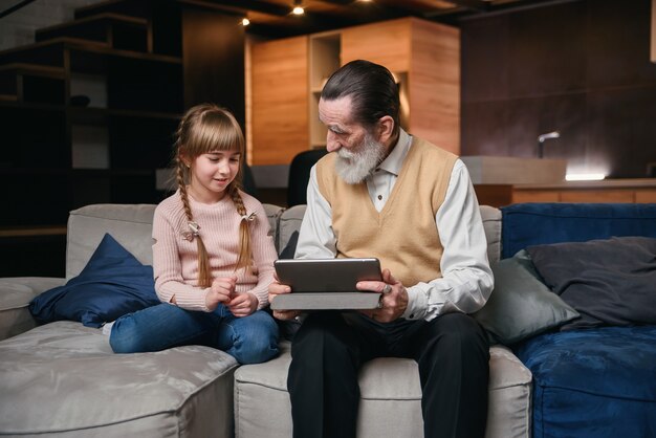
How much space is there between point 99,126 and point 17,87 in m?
1.04

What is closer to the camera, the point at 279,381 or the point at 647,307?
the point at 279,381

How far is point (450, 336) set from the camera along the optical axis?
1.69 m

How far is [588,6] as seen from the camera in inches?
239

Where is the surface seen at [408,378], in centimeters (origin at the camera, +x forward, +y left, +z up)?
(182, -19, -39)

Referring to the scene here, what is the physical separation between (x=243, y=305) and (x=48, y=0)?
4232 millimetres

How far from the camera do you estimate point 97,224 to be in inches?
109

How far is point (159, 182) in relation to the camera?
16.1 feet

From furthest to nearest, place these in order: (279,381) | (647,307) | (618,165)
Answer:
(618,165) → (647,307) → (279,381)

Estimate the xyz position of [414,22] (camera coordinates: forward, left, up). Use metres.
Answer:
(5.98, -0.69, 1.57)

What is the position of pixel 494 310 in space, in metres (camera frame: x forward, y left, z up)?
(2.19, -0.49, -0.27)

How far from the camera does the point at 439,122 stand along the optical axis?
6.39 m

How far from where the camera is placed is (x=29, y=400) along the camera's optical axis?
168cm

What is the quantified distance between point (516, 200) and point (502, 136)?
69.8 inches

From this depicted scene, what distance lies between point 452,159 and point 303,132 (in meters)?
4.76

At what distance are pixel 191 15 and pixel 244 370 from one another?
406 centimetres

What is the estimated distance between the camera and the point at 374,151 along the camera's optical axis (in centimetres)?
201

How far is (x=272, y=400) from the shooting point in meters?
1.86

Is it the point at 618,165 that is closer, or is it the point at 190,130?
the point at 190,130

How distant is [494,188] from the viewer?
4.76 m

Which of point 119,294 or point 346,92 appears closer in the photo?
point 346,92

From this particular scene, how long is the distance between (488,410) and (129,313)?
1071mm

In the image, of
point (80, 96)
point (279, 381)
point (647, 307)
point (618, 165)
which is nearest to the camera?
point (279, 381)
